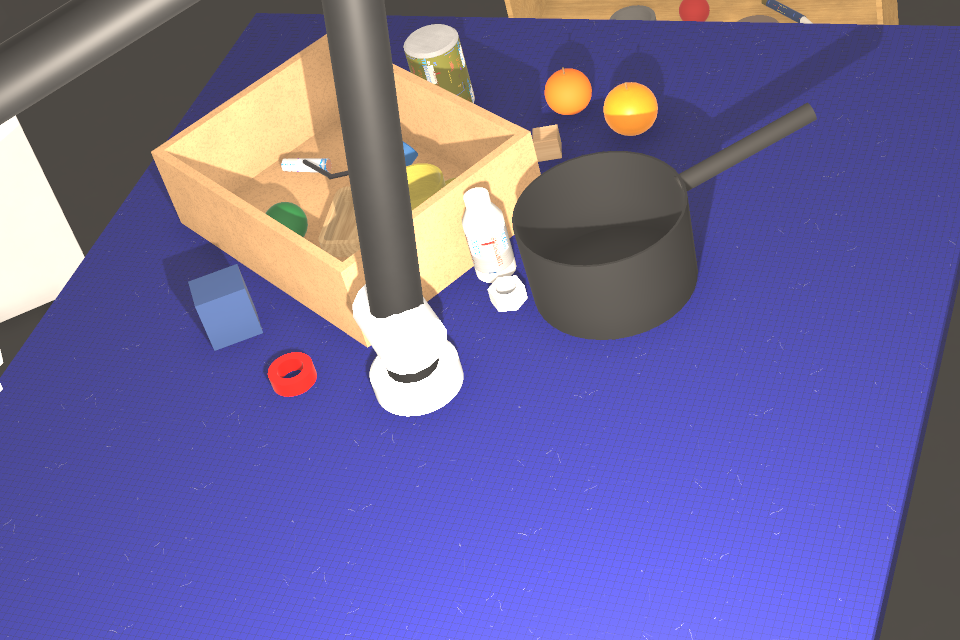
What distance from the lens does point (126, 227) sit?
233.5cm

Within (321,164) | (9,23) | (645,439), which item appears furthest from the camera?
(9,23)

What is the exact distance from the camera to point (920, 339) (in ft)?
6.18

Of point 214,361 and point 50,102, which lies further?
point 50,102

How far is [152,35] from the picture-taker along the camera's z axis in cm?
422.4

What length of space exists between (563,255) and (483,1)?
6.662 feet

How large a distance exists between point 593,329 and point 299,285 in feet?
1.23

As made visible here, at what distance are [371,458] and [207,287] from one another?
322 millimetres

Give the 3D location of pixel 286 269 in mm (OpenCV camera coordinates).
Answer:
(-233, -61, 2113)

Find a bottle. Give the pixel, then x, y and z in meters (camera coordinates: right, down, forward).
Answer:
(487,236), at (0.009, -0.097, 2.048)

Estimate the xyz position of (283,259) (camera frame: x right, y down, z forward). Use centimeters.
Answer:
(-23.5, -7.2, 210.0)

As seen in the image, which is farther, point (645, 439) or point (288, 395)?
point (288, 395)

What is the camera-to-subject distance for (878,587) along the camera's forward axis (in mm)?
1663

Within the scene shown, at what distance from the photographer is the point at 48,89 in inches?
61.62

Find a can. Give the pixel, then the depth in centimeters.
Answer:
(439, 59), 228.7 centimeters

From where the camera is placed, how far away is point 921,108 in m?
2.16

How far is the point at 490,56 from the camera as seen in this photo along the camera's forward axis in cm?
244.4

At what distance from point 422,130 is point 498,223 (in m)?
0.29

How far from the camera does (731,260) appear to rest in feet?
6.68
